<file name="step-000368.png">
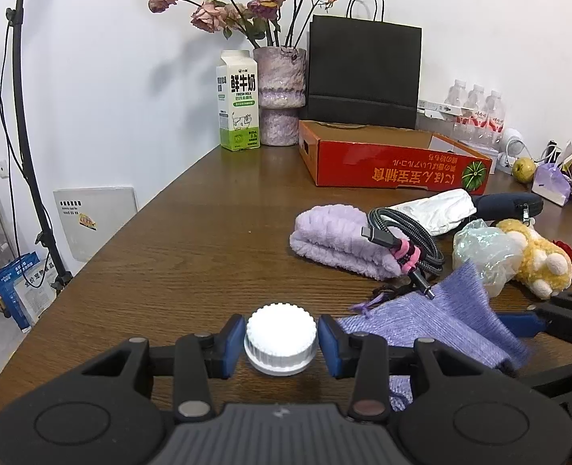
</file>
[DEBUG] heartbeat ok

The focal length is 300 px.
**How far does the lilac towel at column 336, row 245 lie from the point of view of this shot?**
24.5 centimetres.

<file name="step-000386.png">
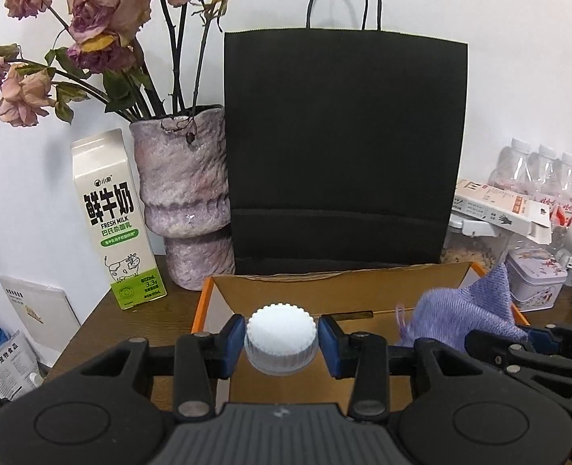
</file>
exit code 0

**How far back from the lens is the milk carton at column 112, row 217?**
31.5 centimetres.

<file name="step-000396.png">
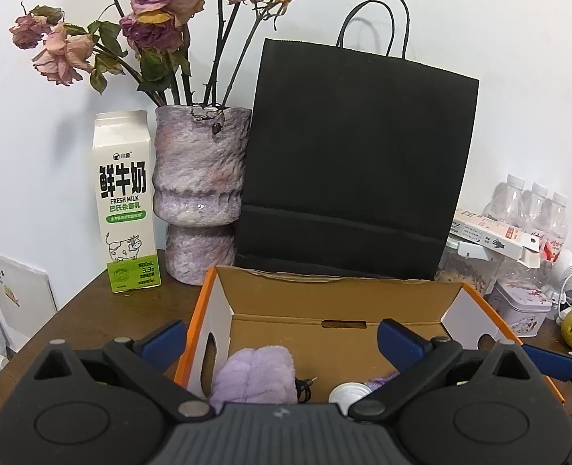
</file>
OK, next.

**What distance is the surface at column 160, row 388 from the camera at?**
6.3 centimetres.

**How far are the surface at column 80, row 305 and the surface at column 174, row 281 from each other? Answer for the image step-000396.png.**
14.2 centimetres.

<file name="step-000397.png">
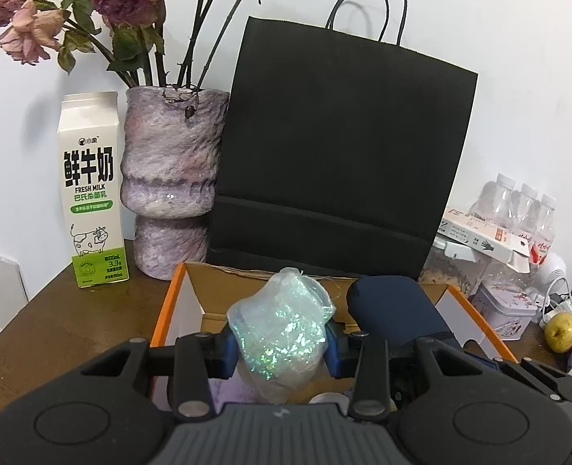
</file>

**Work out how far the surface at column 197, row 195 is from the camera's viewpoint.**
32.5 centimetres.

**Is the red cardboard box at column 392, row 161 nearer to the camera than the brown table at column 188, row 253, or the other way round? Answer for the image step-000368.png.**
The brown table.

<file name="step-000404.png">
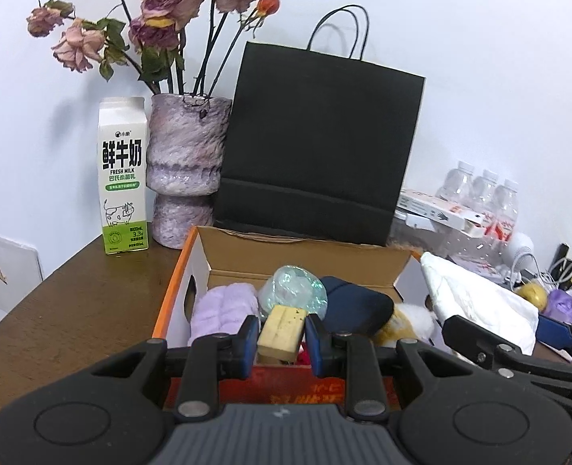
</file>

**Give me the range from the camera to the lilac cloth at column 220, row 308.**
25.0 centimetres.

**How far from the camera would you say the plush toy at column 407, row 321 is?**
28.8 centimetres.

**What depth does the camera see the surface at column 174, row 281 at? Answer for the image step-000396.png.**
40.3 centimetres.

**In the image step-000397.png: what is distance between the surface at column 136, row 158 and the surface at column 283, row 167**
16.1 centimetres.

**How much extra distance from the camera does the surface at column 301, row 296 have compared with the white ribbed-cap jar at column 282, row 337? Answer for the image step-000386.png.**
19.7 centimetres.

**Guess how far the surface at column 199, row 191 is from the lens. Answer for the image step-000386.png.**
32.8 centimetres.

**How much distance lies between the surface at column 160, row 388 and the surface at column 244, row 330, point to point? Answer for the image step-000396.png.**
27.4 centimetres.

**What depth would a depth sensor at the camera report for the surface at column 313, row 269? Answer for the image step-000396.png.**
36.6 centimetres.

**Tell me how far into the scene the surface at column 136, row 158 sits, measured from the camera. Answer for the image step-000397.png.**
29.0 centimetres.

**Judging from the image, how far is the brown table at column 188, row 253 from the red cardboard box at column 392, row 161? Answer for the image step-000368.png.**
32.2 centimetres.

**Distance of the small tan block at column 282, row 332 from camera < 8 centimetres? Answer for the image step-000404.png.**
No.

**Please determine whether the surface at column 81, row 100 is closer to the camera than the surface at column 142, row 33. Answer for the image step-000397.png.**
No.

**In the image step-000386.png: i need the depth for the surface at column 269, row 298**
33.5 centimetres.

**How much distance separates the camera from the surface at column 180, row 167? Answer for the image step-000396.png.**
32.7 centimetres.

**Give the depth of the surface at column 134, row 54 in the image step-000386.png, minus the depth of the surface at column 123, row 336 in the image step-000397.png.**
-4.8 centimetres.

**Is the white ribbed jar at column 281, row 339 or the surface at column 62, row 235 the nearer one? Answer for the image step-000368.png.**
The white ribbed jar at column 281, row 339.

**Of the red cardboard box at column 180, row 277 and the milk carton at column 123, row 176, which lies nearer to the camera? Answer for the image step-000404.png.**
The red cardboard box.

